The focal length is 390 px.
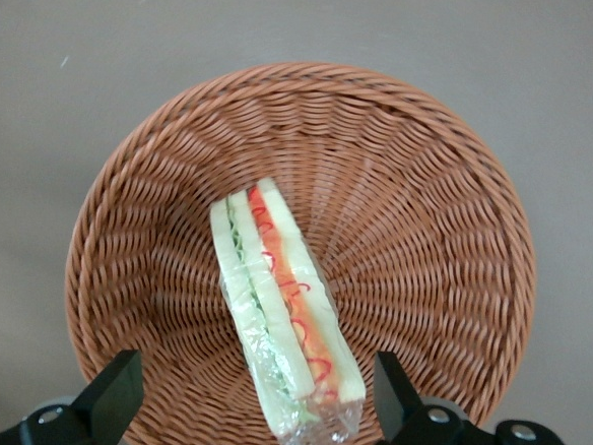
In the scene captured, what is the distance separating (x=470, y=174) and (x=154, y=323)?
24.0 cm

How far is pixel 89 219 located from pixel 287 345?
140mm

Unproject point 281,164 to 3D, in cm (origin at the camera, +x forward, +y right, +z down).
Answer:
(27.5, -1.0, -4.0)

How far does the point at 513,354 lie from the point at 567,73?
0.199 meters

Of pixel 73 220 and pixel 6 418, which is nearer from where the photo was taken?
pixel 73 220

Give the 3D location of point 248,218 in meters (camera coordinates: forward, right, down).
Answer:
(0.242, -0.030, -0.002)

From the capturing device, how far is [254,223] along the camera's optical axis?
0.238m

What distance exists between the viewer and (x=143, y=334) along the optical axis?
0.909 ft

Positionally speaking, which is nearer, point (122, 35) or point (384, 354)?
point (384, 354)

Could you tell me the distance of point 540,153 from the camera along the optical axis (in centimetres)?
28.9

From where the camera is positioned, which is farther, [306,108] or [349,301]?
[349,301]

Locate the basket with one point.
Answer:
(419, 185)

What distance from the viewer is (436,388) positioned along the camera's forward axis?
28.1 cm

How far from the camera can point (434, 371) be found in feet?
0.939

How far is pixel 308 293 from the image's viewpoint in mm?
204

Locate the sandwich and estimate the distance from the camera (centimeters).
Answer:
(279, 307), 20.1 centimeters

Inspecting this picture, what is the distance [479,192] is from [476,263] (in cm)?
5.2

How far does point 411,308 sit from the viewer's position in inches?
11.45

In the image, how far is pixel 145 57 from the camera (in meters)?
0.273
